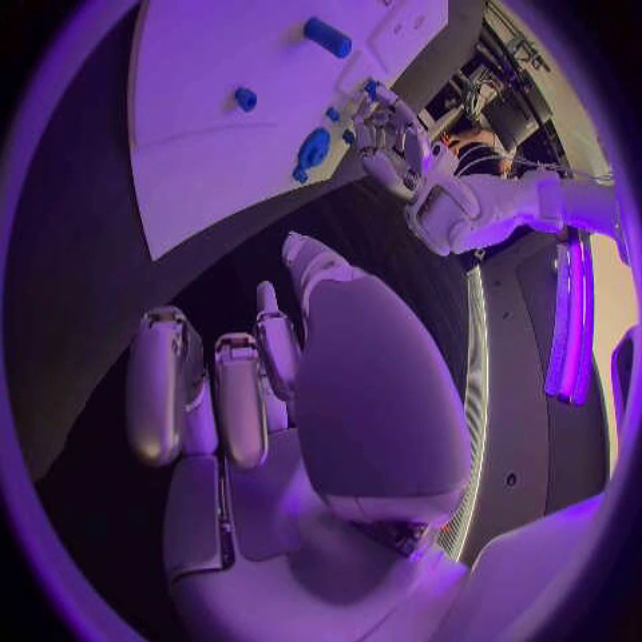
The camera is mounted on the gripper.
Depth to the spot at pixel (177, 151), please. No need to be exact.
From the viewpoint of this photo, the spot at pixel (177, 151) is 9 cm away.
Could you estimate how far the spot at pixel (262, 153) is from the camera? No need to be exact.
Looking through the camera, the spot at pixel (262, 153) is about 17 cm away.
Looking at this photo, would you say the spot at pixel (163, 249) is nearer to the camera than the spot at pixel (290, 220)? Reply YES or NO.
YES
i need the depth for the spot at pixel (226, 258)
No need to be exact.
The z-distance from the camera to the spot at pixel (226, 258) is 31 cm.
Let me know the depth of the spot at pixel (269, 175). No need to be exact.
Seen from the camera, the spot at pixel (269, 175) lies at a depth of 22 cm.
Checking: how far is the spot at pixel (246, 199) from my camera right now? No need to be exact.
In camera coordinates, the spot at pixel (246, 199) has a depth of 22 cm.
